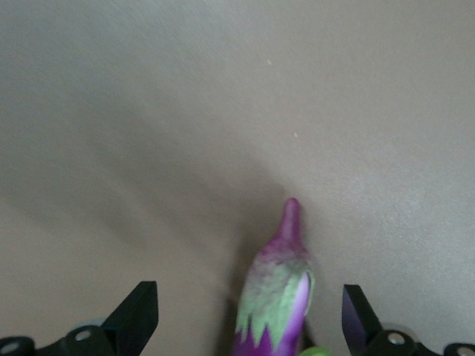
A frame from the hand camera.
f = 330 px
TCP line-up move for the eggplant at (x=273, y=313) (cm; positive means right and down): 1.1, 0.6
